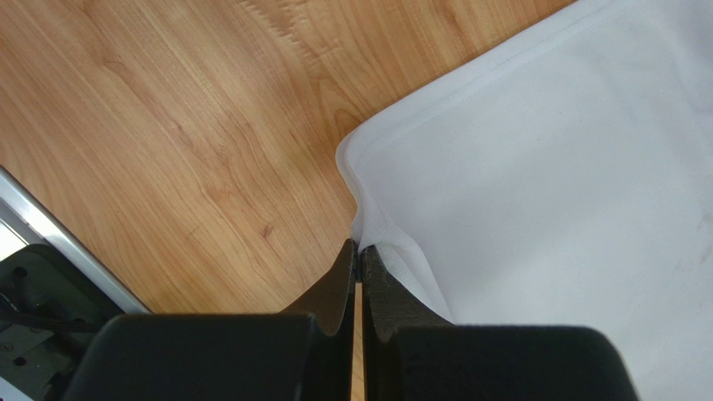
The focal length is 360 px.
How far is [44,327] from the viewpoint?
0.672 ft

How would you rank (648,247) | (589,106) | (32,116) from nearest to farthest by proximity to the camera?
(32,116) → (589,106) → (648,247)

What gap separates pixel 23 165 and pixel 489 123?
0.874ft

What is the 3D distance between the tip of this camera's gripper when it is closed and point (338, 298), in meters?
0.062

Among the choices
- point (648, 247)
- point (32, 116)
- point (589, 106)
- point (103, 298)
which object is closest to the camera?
point (32, 116)

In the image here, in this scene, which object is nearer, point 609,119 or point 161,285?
point 161,285

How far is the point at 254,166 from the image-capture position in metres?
0.212

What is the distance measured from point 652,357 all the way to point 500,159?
0.838ft

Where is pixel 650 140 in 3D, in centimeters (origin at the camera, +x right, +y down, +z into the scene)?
(20.9, -4.6, 25.8)

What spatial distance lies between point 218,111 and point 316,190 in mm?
71

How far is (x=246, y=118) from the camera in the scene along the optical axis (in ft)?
0.667

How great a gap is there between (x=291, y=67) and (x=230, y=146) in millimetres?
56

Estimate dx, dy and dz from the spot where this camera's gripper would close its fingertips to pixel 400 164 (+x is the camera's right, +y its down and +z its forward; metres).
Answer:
(0.026, -0.044, 0.079)

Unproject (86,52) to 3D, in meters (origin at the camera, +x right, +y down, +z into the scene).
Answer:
(-0.139, -0.077, 0.180)

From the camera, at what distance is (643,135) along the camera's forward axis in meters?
0.256

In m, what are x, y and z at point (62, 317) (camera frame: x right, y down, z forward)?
(-0.173, 0.066, 0.207)

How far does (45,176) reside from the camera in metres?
0.193

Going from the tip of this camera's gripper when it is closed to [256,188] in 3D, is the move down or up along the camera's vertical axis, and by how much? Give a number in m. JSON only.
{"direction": "up", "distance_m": 0.028}

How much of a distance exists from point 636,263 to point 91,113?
390 mm

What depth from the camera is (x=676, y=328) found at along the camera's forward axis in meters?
0.319

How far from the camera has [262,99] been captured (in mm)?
202

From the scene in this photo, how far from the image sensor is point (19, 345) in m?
0.206

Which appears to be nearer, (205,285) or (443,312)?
(205,285)

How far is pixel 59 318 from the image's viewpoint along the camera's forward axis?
206mm

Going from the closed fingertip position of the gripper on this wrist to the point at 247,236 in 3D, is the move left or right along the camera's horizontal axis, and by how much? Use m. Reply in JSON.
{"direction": "left", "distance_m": 0.070}

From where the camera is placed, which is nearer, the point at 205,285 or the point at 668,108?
the point at 205,285

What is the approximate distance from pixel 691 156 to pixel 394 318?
315 millimetres
